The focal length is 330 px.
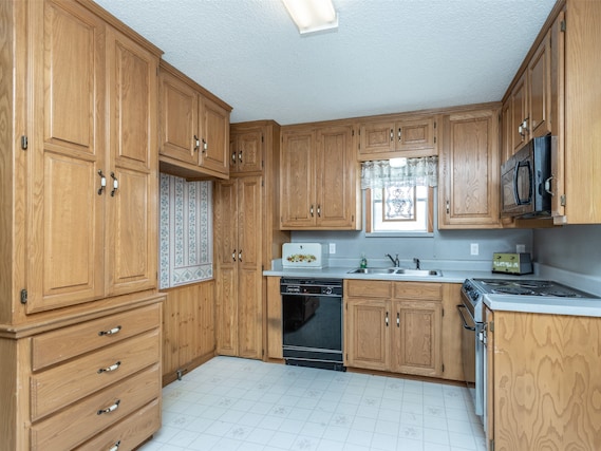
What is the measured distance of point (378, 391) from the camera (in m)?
2.63

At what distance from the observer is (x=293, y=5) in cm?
157

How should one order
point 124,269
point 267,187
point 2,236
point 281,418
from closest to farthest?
point 2,236
point 124,269
point 281,418
point 267,187

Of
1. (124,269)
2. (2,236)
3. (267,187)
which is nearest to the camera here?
(2,236)

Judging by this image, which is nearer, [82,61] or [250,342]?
[82,61]

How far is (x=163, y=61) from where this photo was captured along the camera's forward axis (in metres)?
2.20

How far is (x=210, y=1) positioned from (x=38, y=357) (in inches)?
68.4

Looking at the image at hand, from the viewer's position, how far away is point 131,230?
6.23 ft

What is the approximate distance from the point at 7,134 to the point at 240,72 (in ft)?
4.56

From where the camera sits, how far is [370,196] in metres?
3.48

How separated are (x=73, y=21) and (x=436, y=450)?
2.89m

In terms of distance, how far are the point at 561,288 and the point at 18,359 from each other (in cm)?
285

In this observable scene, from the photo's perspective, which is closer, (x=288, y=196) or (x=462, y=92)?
(x=462, y=92)

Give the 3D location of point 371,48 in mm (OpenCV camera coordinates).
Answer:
(423, -1055, 1966)

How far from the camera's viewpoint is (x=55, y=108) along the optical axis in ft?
4.92

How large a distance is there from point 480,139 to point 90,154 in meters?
2.86

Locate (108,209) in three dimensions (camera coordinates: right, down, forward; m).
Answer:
(-0.98, -0.08, 1.75)

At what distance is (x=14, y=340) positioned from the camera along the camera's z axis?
135cm

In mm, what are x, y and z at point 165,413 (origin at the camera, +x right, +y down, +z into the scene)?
(-938, 1311, 2370)

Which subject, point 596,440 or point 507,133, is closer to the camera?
point 596,440

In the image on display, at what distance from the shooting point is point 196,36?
6.24ft

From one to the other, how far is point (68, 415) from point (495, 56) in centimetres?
300

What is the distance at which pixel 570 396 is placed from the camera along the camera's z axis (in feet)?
5.02
